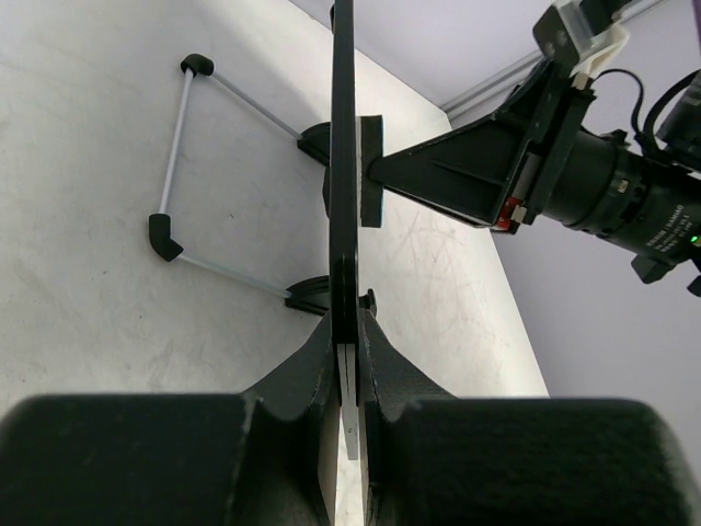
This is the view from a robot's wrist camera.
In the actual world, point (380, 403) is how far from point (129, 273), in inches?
approx. 7 in
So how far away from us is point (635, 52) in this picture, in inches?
approx. 28 in
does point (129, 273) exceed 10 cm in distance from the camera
yep
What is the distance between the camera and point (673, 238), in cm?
approx. 26 cm
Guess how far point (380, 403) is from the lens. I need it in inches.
approx. 3 in
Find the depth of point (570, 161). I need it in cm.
approx. 25 cm
